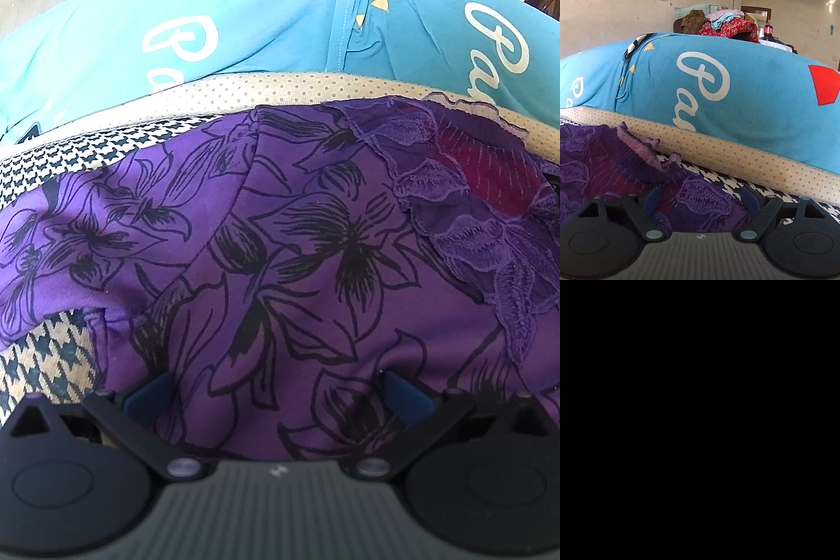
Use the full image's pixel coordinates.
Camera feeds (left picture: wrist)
Q: From this vantage point, how far off is the purple floral garment at (314, 276)? Answer in centimetres. Use a full sentence.
A: From the lens, the purple floral garment at (314, 276) is about 16 centimeters away.
Q: Under 6 centimeters from the camera, point (374, 384)? Write 1 for yes and 0 for no.
A: 0
Q: So how far is the purple floral garment at (314, 276) from point (374, 384)? Answer in centimetres. Use a full sentence.
A: The straight-line distance between the purple floral garment at (314, 276) and point (374, 384) is 6 centimeters.
Q: does point (118, 264) sit closer to the lens than point (425, 364) does
Write 1 for yes and 0 for no.
A: 0
